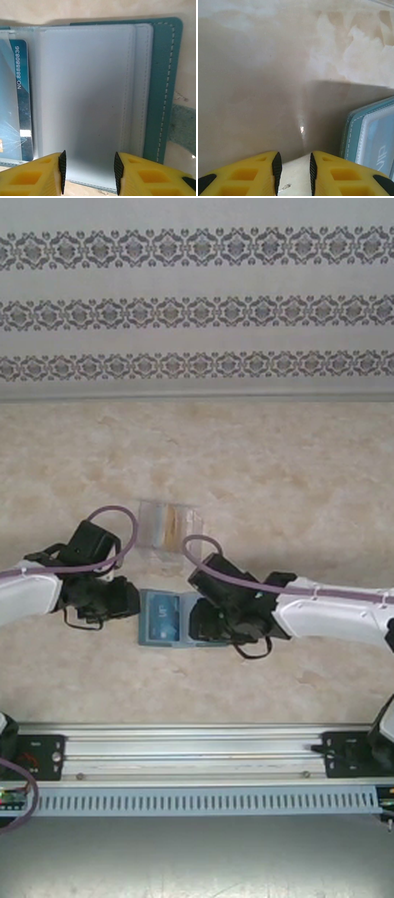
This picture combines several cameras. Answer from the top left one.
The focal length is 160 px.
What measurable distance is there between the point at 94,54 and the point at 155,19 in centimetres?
3.4

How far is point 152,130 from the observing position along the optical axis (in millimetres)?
87

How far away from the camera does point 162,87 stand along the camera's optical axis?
8.2cm

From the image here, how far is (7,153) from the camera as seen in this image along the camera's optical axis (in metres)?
0.114

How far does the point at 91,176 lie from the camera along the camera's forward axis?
102 mm

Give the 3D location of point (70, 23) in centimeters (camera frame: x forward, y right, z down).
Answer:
(9.5, -1.7, -4.4)

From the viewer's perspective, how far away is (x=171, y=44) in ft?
0.253

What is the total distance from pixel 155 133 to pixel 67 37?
0.071 meters

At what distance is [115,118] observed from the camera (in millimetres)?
90

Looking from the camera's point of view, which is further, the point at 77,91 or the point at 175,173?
the point at 77,91

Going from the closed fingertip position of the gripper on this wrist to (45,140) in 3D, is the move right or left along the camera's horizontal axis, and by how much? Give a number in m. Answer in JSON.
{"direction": "left", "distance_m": 0.031}

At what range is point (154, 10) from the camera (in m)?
0.082

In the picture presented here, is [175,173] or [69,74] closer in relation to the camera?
[175,173]

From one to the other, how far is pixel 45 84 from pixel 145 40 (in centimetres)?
6.2

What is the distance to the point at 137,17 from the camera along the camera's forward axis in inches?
3.33

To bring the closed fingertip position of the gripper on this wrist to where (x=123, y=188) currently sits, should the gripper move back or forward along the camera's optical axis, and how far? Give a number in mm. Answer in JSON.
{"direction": "back", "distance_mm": 19}

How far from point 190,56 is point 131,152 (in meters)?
0.059

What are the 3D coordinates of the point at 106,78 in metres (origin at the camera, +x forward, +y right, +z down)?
(0.087, 0.004, -0.010)

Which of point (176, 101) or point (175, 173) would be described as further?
point (176, 101)

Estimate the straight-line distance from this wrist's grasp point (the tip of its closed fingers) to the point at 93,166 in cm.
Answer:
1.0

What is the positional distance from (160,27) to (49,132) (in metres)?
0.088

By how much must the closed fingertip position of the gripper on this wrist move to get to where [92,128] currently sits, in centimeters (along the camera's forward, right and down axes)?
(0.3, 0.1, -1.8)

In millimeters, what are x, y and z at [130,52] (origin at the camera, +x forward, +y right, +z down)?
(83, 16, -23)

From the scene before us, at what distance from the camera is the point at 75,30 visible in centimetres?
8.8

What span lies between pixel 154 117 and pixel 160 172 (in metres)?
0.027
